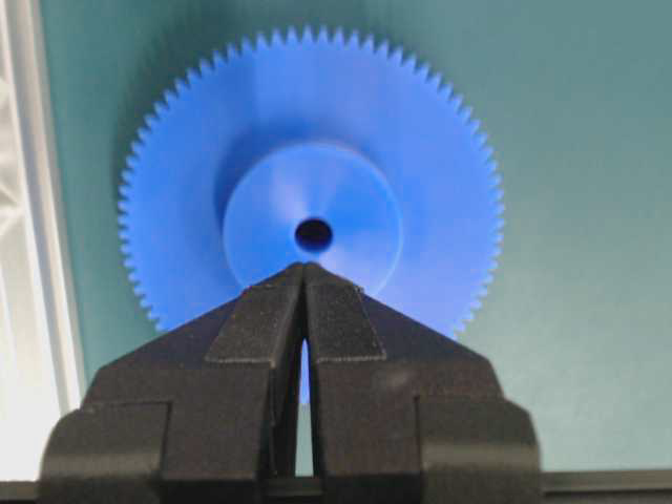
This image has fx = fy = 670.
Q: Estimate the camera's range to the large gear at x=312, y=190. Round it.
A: 9 inches
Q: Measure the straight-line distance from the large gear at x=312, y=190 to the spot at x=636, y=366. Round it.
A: 6 inches
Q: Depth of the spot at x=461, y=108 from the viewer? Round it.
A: 9 inches
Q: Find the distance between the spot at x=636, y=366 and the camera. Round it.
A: 10 inches
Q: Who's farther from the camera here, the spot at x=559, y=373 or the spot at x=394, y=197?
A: The spot at x=559, y=373
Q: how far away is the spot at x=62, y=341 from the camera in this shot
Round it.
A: 9 inches
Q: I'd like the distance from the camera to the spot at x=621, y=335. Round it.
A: 10 inches
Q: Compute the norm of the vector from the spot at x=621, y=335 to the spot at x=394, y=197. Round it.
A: 4 inches
